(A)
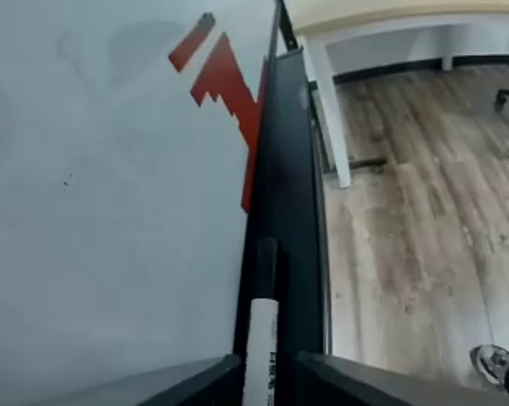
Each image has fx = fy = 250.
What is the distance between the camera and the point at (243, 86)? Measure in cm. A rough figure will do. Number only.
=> 21
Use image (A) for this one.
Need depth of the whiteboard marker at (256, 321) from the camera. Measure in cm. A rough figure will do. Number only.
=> 11
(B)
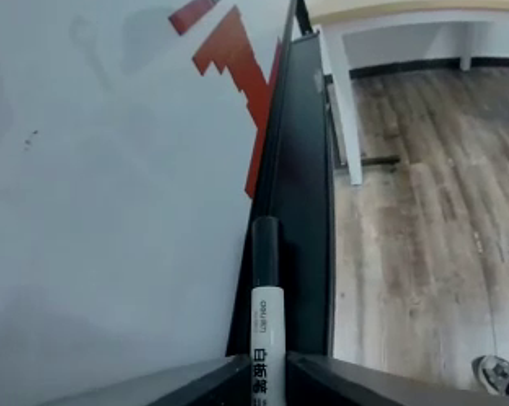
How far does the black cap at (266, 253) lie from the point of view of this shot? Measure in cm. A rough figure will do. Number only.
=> 12
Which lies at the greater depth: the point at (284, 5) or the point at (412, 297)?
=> point at (412, 297)
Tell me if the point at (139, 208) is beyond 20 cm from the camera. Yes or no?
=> No.
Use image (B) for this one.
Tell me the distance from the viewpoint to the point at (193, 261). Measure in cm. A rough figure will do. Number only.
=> 10
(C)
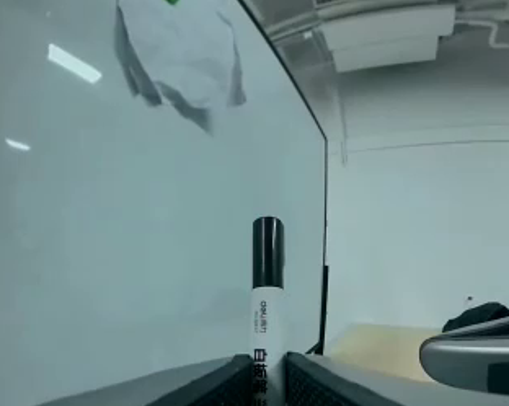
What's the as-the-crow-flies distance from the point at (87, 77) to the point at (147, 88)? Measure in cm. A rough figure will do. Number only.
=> 8
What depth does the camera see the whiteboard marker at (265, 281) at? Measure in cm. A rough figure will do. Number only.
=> 12
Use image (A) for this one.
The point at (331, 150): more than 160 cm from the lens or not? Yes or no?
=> No.
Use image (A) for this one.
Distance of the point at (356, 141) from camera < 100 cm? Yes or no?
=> No.
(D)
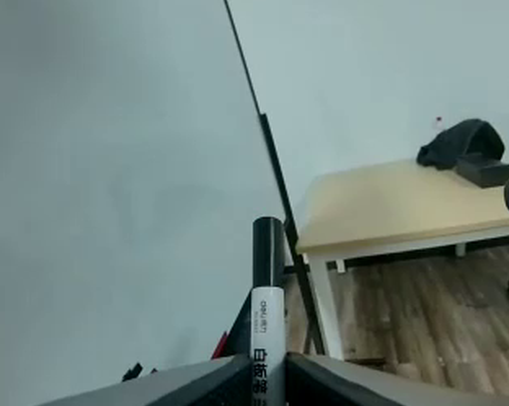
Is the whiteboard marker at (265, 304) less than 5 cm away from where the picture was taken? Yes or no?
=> No.
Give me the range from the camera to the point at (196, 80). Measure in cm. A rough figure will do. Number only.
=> 40
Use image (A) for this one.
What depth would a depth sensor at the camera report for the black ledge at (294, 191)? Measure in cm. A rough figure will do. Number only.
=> 18
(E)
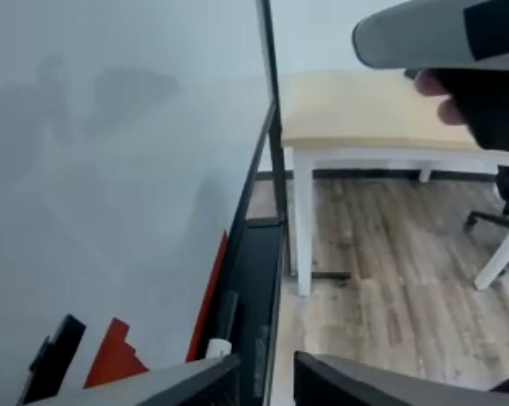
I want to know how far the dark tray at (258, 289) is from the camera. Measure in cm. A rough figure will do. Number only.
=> 19
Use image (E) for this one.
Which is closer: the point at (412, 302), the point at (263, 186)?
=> point at (412, 302)
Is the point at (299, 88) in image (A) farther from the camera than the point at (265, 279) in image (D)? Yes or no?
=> Yes.
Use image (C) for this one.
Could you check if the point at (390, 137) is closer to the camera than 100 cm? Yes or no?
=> No.
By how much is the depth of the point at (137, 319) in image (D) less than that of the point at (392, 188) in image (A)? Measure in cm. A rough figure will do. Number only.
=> 87
